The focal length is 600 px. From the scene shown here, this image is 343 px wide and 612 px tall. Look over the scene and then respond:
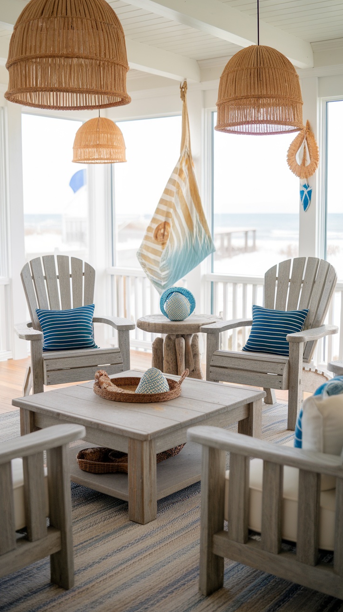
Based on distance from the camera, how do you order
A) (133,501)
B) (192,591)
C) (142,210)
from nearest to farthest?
(192,591)
(133,501)
(142,210)

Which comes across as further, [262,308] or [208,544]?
[262,308]

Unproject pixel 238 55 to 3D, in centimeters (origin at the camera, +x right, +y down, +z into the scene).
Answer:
(33, -124, 298)

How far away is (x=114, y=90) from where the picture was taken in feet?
7.78

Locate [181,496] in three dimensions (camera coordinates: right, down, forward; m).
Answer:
(0.05, 0.87, 2.75)

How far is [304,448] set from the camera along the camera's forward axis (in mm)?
1717

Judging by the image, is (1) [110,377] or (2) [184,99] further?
(2) [184,99]

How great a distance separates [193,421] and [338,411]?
3.22 feet

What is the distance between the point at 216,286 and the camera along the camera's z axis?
5.45 meters

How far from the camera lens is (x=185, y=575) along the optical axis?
210cm

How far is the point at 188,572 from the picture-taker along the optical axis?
83.4 inches

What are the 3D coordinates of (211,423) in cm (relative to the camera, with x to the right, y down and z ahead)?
(18, 52, 269)

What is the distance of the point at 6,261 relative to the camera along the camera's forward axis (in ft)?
18.2

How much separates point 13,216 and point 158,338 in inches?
82.3

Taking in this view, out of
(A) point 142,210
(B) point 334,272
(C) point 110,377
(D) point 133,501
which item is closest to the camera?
(D) point 133,501

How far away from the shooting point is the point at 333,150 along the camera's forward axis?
4681 millimetres

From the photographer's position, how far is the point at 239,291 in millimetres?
5325

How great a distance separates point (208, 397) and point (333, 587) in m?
1.28

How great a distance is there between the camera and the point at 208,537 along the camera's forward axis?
1.89 m

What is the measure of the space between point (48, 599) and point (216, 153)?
425 cm

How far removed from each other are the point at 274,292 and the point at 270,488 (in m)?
2.64

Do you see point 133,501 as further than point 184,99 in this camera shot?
No

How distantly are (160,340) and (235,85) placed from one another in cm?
191
